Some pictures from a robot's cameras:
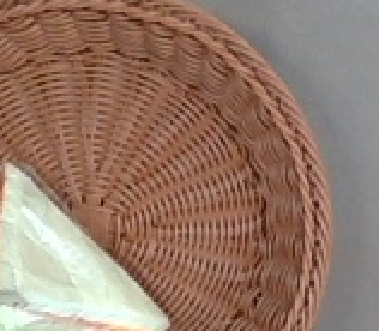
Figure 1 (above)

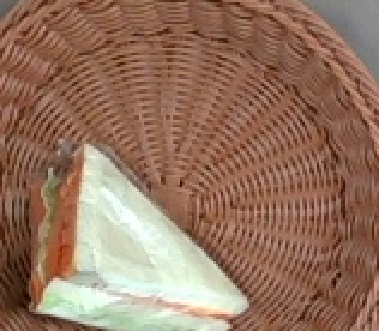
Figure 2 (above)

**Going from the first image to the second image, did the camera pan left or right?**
left

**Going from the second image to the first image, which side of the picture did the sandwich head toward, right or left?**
left

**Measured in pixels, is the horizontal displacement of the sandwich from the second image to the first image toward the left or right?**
left

